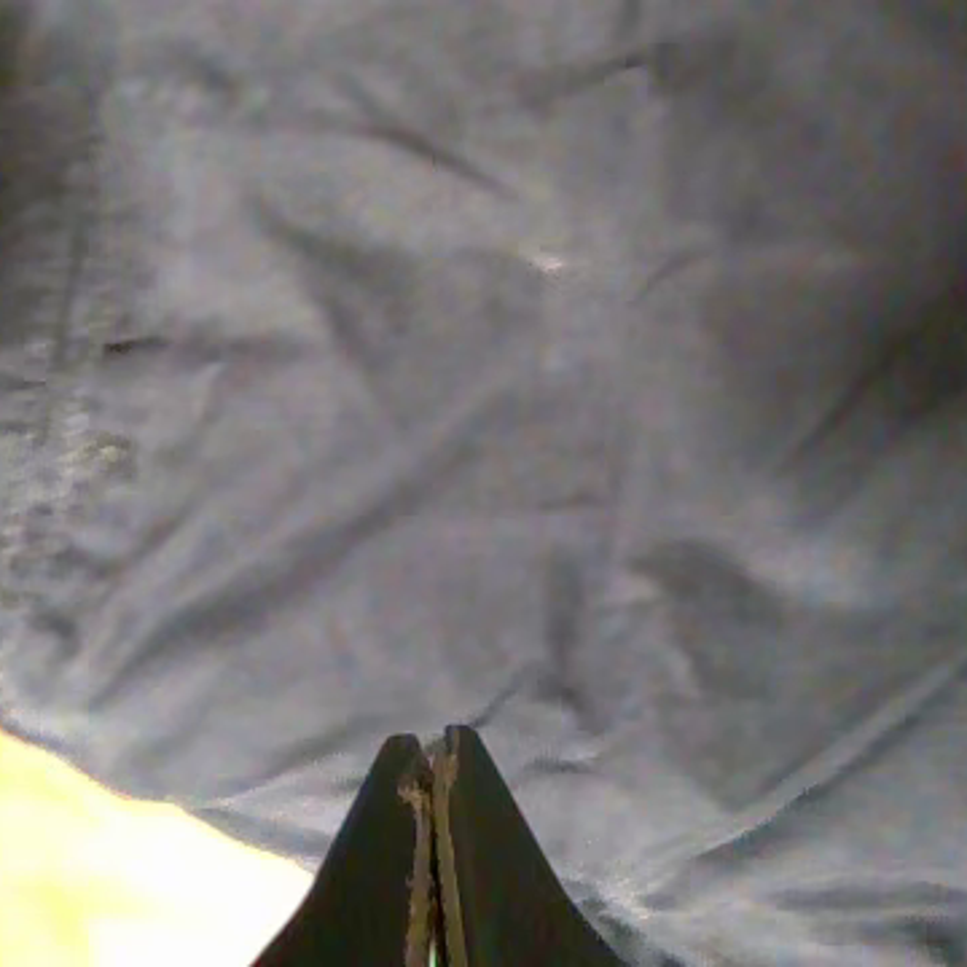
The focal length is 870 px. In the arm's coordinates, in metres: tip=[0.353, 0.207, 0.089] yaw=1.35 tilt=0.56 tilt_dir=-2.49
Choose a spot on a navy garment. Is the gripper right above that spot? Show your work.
Navy garment: at (613, 377)
Spot straight below the gripper: (627, 612)
Error right in the picture: about -0.004 m
Error up in the picture: about 0.048 m
Picture right, in the arm's axes = (cos(yaw), sin(yaw)) = (cos(1.35), sin(1.35)) = (0.219, 0.976)
Picture up, in the arm's axes = (-sin(yaw), cos(yaw)) = (-0.976, 0.219)
Move = error right * picture right + error up * picture up = -0.004 * (0.219, 0.976) + 0.048 * (-0.976, 0.219) = (-0.048, 0.007) m
New position = tip + move = (0.353, 0.207) + (-0.048, 0.007) = (0.305, 0.214) m
Distance to move = sqrt((-0.048)^2 + 0.007^2) = 0.049 m
Lined up (within 0.02 m)? 0.049 >= 0.02, so no
